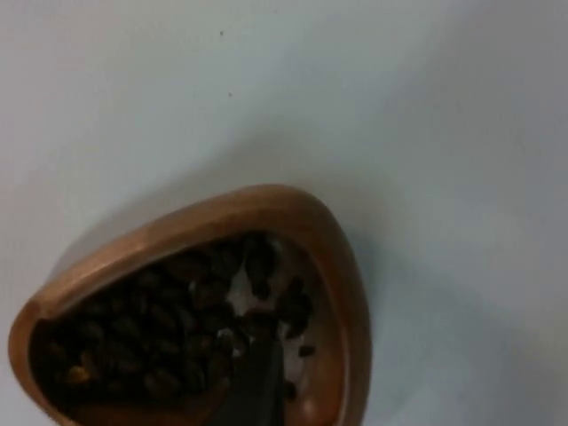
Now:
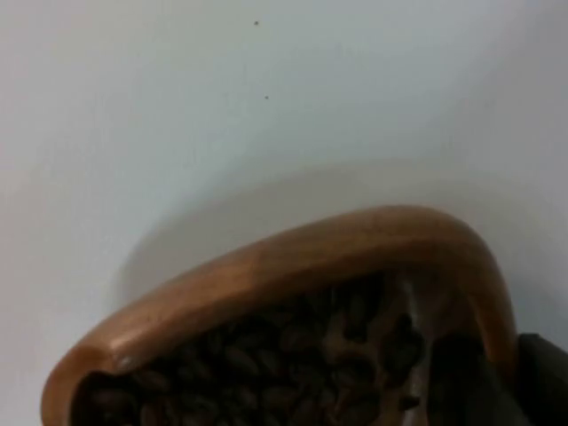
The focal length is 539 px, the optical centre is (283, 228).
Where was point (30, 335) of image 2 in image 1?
[19, 300]
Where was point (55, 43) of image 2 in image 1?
[45, 43]
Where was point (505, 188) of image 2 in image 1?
[429, 172]
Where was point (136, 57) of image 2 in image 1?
[116, 55]
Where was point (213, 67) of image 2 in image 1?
[184, 66]
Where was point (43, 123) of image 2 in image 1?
[33, 112]
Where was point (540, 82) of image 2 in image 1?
[456, 84]
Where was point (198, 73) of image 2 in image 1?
[170, 70]
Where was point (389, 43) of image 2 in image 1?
[332, 48]
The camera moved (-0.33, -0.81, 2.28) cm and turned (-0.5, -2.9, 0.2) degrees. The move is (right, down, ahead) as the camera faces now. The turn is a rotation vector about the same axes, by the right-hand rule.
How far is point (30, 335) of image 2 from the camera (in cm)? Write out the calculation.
In image 1: (19, 300)
Lens distortion: small
Without the rotation = (19, 300) rotated by (0.5, 2.9, -0.2) degrees = (53, 294)
Disparity in y = 294 - 335 = -41 px
Pixels from centre = 294 - 228 = 66 px
Depth = (focal length * move down - pixels from centre * move ahead) / disparity = (539 * (-0.81) - 66 * 2.28) / (-41) = (-436.59 - 150.48) / (-41) = -587.07 / (-41) = 14.3 cm
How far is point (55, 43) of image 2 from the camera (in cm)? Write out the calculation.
In image 1: (45, 43)
Lens distortion: small
Without the rotation = (45, 43) rotated by (0.5, 2.9, -0.2) degrees = (76, 42)
Disparity in x = 76 - 55 = 21 px
Pixels from centre = 76 - 283 = -207 px
Depth = (focal length * move right - pixels from centre * move ahead) / disparity = (539 * (-0.33) - (-207) * 2.28) / 21 = (-177.87 - (-471.96)) / 21 = 294.09 / 21 = 14.0 cm
